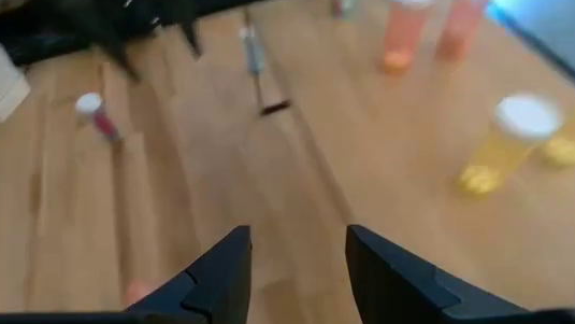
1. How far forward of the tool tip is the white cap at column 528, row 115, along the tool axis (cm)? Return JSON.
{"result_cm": 7.0}
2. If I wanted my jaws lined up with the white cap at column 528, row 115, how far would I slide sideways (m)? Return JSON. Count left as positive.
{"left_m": -0.113}
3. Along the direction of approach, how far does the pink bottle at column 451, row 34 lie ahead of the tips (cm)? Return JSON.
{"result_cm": 19.3}
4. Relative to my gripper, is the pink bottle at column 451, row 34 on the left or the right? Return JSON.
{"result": "right"}
